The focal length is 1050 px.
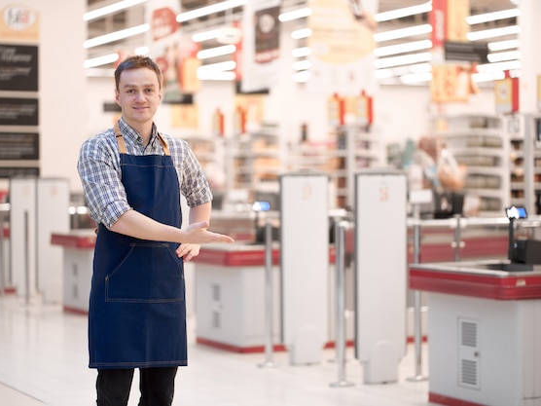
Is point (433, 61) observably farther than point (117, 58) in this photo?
No

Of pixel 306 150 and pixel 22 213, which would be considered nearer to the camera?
pixel 22 213

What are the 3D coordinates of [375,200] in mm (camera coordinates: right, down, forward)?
(670, -19, 6751)

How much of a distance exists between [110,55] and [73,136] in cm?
1155

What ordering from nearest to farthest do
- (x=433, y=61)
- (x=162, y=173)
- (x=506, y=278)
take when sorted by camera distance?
(x=162, y=173), (x=506, y=278), (x=433, y=61)

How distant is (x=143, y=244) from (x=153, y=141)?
0.32 meters

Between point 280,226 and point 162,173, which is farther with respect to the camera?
point 280,226

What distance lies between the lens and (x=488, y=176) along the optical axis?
18.3 meters

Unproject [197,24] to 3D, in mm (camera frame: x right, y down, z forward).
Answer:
(-1753, -4248, 25123)

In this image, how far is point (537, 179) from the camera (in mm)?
15308

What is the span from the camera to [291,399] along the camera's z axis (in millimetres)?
6180

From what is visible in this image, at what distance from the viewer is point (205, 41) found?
27717mm

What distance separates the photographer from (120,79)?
10.6 feet

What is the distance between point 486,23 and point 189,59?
30.3 feet

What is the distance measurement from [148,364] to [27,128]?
10.8 meters

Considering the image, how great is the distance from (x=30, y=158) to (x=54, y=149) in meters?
0.35

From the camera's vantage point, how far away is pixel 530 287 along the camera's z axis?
5.31m

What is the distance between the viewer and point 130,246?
319 cm

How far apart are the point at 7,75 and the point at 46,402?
320 inches

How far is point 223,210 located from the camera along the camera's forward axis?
47.3ft

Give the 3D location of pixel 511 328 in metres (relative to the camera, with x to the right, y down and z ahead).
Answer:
(1.22, 0.64, 5.34)

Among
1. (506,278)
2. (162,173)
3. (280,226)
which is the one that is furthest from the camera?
(280,226)

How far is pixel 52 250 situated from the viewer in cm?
1183
